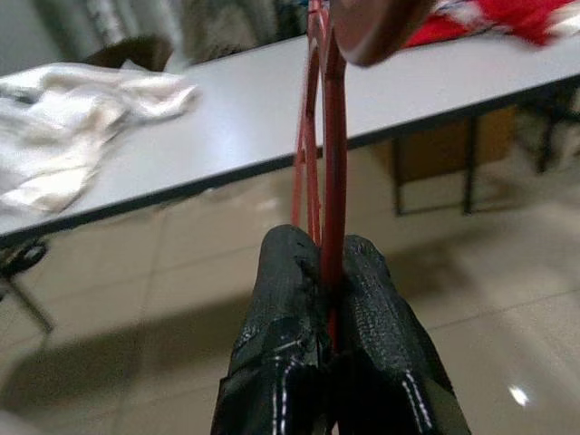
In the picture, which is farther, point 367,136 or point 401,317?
point 367,136

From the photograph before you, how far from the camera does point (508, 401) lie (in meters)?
0.800

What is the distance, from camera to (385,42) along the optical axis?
5.4 centimetres

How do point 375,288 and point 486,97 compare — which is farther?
point 486,97

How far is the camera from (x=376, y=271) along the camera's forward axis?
0.239 feet

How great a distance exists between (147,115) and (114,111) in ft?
0.157

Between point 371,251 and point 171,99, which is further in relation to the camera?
point 171,99

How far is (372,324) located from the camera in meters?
0.062

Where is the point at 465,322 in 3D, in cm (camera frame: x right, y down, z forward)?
(46.1, 27.8, 95.9)

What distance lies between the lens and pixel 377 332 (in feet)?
0.199

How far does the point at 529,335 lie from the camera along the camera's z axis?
899 mm

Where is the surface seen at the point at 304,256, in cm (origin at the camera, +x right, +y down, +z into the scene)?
(0.3, 0.8, 7.4)

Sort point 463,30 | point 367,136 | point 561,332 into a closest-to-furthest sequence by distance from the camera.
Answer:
point 367,136
point 463,30
point 561,332

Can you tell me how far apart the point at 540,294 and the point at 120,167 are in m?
1.059

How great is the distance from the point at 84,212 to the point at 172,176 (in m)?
0.097

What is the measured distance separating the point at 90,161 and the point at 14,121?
0.334 ft

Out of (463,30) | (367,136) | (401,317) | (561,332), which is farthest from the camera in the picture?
(561,332)

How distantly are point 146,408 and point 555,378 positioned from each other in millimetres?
973

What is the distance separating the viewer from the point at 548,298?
0.966m

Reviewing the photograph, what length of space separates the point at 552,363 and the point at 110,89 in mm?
1075

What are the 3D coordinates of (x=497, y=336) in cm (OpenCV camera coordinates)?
(51.7, 30.0, 91.2)

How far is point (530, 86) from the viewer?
0.397 metres

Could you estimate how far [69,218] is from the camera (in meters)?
0.388
